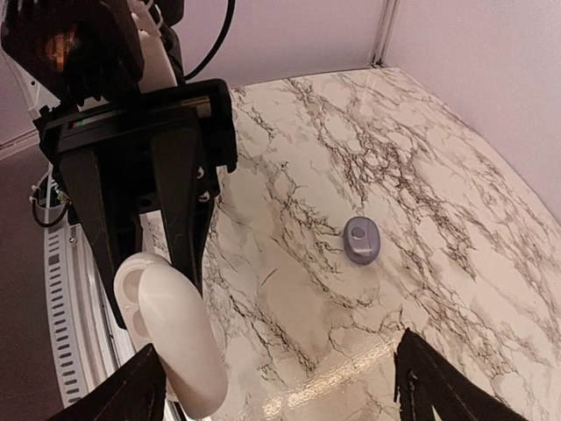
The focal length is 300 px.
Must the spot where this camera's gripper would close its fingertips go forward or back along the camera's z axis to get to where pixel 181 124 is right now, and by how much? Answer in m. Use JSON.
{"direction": "forward", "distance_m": 0.029}

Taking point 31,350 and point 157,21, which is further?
point 31,350

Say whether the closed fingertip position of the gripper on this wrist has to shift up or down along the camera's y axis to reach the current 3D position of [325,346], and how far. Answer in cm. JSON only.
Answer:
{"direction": "down", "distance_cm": 9.9}

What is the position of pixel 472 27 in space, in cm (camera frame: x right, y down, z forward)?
(44.2, -40.0, 48.5)

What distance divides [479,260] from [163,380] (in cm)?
45.4

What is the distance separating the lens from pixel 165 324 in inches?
3.41

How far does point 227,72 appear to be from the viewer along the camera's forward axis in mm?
649

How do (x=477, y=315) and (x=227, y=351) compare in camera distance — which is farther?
(x=477, y=315)

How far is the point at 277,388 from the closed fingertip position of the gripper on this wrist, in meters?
0.225

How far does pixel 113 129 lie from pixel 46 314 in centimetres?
32.5

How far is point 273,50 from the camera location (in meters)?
0.653

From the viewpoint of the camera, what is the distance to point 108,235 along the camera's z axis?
109 millimetres

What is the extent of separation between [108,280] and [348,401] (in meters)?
0.279

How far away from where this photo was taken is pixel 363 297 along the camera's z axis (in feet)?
1.121

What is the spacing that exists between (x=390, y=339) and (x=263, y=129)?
0.388m

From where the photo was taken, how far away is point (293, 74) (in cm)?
73.2

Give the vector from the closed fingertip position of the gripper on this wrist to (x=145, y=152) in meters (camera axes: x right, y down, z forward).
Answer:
(-0.061, -0.078, 0.037)

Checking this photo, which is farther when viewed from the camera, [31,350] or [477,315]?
[477,315]

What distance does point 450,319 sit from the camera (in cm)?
32.3

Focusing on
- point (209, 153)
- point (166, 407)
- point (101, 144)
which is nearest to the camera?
point (101, 144)

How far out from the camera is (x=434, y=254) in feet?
1.251

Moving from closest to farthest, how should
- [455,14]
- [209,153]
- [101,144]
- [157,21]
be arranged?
[157,21]
[101,144]
[209,153]
[455,14]

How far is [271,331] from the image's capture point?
31.4 centimetres

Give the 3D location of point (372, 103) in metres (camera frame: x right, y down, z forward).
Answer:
(0.213, -0.226, 0.601)

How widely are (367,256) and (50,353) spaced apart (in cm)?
40.8

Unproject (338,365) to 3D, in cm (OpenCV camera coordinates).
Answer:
(7.1, 16.9, 29.2)

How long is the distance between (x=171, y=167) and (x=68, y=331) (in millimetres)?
310
